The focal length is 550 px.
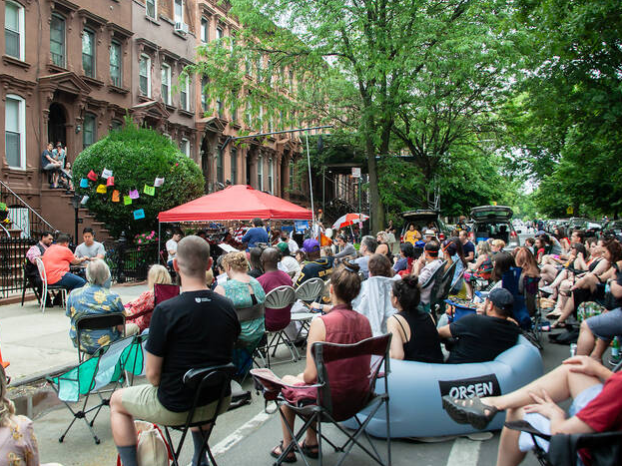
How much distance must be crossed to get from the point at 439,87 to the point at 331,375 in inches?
838

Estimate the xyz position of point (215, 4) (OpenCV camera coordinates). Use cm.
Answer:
(-542, -1289, 3111)

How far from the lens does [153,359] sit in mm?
3427

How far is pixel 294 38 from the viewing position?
2364 cm

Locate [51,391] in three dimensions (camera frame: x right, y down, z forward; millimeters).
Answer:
(-3152, 1927, 6502)

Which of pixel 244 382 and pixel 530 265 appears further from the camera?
pixel 530 265

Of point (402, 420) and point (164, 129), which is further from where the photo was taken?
point (164, 129)

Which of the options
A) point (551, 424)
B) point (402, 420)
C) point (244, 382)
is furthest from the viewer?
point (244, 382)

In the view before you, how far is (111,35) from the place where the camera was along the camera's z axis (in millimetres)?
22963

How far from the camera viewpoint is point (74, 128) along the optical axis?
21.1 metres

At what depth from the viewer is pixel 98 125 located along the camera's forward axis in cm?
2241

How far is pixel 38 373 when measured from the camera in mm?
6923

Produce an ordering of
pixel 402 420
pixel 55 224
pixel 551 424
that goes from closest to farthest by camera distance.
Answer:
pixel 551 424 < pixel 402 420 < pixel 55 224

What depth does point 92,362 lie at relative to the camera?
4.84 metres

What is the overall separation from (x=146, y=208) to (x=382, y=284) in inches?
519

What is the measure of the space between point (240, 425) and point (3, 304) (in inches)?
358

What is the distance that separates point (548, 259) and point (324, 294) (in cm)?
615

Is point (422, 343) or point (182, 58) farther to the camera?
point (182, 58)

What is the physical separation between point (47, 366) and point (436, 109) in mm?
22740

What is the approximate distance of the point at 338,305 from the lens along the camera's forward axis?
424 cm

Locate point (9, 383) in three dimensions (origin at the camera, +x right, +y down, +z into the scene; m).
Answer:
(-3.65, 1.83, 6.47)

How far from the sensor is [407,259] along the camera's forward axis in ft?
36.0

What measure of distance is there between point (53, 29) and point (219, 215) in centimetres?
1216
